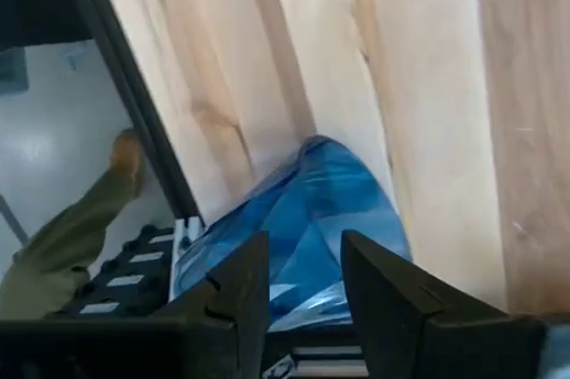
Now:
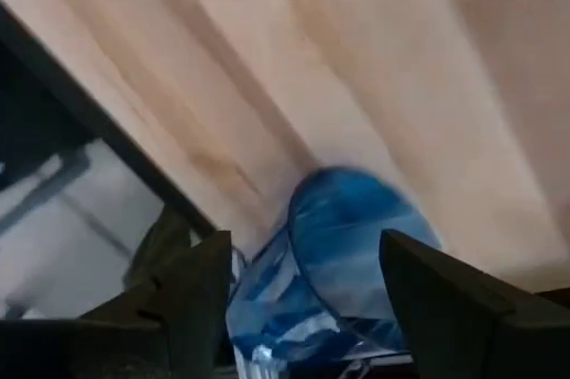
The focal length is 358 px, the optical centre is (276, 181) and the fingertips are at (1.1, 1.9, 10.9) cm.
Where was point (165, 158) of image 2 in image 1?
[165, 97]
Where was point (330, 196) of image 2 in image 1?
[316, 175]
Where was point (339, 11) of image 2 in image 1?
[390, 3]
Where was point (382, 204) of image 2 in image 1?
[366, 195]
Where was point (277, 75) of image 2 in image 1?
[313, 44]
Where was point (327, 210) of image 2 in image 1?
[308, 189]
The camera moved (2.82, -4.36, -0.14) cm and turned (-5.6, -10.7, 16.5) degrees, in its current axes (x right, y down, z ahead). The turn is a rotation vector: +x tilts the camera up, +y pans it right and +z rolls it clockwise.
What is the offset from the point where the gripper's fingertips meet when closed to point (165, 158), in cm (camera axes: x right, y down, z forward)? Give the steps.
Match in image 1: (165, 97)
Lens distortion: small
Without the rotation = (165, 97) rotated by (5.6, 10.7, -16.5) degrees = (209, 89)
Parallax in y = 89 − 158 = -69 px
Pixels from centre = 89 − 181 = -92 px
Depth = (focal length × move down − pixels from centre × move ahead) / parallax = (358 × (-4.36) − (-92) × (-0.14)) / (-69) = (-1560.88 − 12.88) / (-69) = -1573.76 / (-69) = 22.8 cm
Right of the camera = (x − centre x) × depth / focal length = (165 − 276) × 22.8 / 358 = -7.1 cm
Down from the camera = (y − centre y) × depth / focal length = (158 − 181) × 22.8 / 358 = -1.5 cm
Offset = (right, down, depth) − fingertips = (-7.1, -1.5, 22.8) − (1.1, 1.9, 10.9) = (-8.2, -3.4, 11.9) cm
Between the fingers? no
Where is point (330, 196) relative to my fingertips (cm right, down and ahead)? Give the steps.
Match in image 1: (316, 175)
Lens distortion: small
Without the rotation = (316, 175) rotated by (5.6, 10.7, -16.5) degrees = (377, 118)
Parallax in y = 118 − 196 = -78 px
Pixels from centre = 118 − 181 = -63 px
Depth = (focal length × move down − pixels from centre × move ahead) / parallax = (358 × (-4.36) − (-63) × (-0.14)) / (-78) = (-1560.88 − 8.82) / (-78) = -1569.7 / (-78) = 20.1 cm
Right of the camera = (x − centre x) × depth / focal length = (330 − 276) × 20.1 / 358 = 3.0 cm
Down from the camera = (y − centre y) × depth / focal length = (196 − 181) × 20.1 / 358 = 0.8 cm
Offset = (right, down, depth) − fingertips = (3.0, 0.8, 20.1) − (1.1, 1.9, 10.9) = (1.9, -1.1, 9.2) cm
Between the fingers? no
